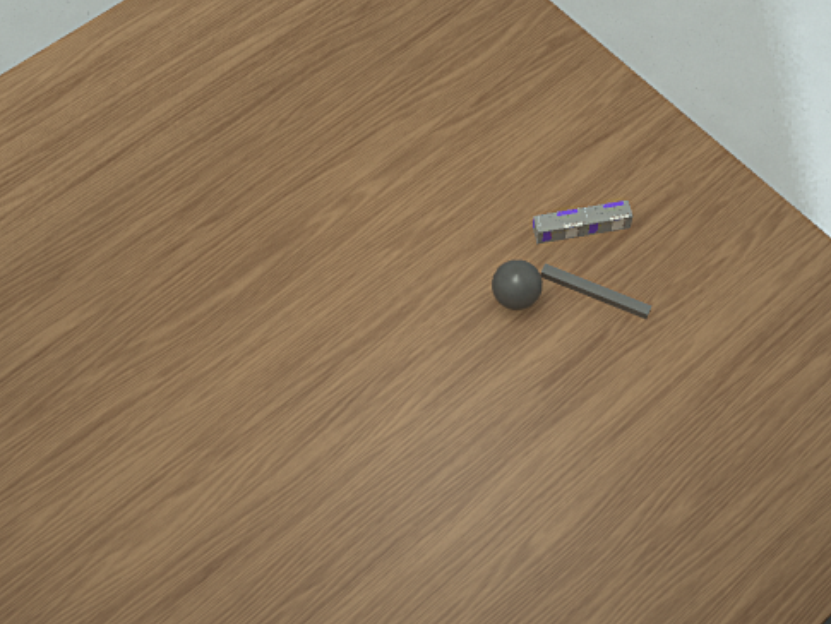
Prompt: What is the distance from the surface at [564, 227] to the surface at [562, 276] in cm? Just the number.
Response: 5.8

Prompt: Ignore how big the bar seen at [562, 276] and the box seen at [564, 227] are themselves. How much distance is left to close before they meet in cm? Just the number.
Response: 3.2

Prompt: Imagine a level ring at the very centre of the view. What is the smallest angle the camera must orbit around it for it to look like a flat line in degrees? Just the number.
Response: 65

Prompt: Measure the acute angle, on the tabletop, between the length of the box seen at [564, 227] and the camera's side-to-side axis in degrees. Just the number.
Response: 9

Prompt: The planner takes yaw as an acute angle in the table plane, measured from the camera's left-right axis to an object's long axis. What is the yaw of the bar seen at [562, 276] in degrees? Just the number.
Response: 26

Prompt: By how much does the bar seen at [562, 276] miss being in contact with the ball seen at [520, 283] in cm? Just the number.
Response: 1.1

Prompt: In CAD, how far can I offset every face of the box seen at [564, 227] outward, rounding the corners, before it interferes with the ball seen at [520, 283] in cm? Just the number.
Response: 4.2

